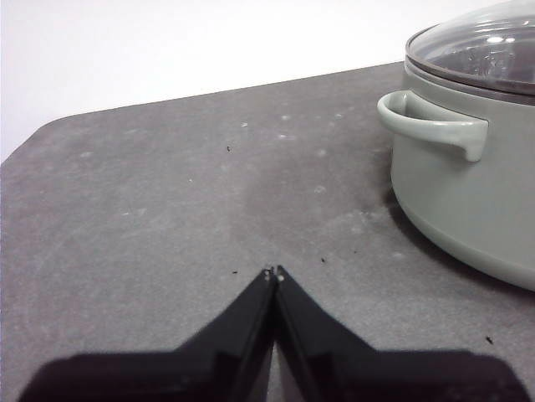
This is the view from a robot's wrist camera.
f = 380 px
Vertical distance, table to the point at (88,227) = 0.0 cm
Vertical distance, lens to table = 21.1 cm
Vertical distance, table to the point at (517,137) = 11.6 cm
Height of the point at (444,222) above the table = 4.4 cm
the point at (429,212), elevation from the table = 4.5 cm
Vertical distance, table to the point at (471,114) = 12.2 cm
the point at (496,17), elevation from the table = 14.0 cm
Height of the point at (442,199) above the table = 6.0 cm
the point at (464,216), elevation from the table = 5.6 cm
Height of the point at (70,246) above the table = 0.0 cm
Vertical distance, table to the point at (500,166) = 9.7 cm
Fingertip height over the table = 11.7 cm
